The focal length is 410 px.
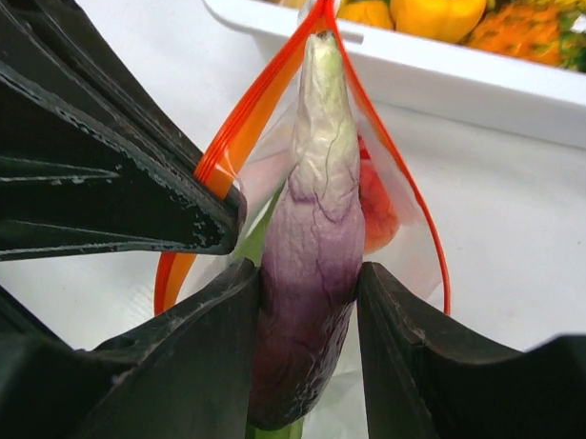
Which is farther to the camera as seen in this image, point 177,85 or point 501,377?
point 177,85

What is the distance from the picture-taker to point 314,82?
103 mm

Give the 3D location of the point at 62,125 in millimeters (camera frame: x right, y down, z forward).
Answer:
(-57, -23, 104)

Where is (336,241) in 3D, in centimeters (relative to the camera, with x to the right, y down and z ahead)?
(1.3, 0.6, 11.9)

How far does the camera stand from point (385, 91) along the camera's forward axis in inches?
14.89

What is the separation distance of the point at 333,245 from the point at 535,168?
1.197ft

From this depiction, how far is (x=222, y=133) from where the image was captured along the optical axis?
0.119 meters

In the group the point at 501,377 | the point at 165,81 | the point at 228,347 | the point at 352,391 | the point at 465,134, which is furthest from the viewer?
the point at 165,81

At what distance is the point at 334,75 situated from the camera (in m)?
0.103

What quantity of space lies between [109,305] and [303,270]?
0.345 metres

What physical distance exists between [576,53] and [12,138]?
358 mm

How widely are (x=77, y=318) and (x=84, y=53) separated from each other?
0.366m

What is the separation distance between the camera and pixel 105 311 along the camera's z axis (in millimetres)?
410

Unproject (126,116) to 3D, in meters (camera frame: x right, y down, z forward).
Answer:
(-0.044, -0.027, 0.109)

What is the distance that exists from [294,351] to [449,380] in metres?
0.102

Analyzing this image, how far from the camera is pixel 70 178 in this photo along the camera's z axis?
0.363 ft

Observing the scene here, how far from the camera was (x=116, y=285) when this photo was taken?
412 mm

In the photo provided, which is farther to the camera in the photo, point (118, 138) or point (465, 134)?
point (465, 134)

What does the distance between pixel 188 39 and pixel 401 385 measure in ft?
1.489

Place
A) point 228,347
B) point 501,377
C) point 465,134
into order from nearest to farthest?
point 501,377 → point 228,347 → point 465,134

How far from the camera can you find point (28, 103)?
0.331ft

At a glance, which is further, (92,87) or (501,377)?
(92,87)

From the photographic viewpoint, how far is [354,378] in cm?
37.3
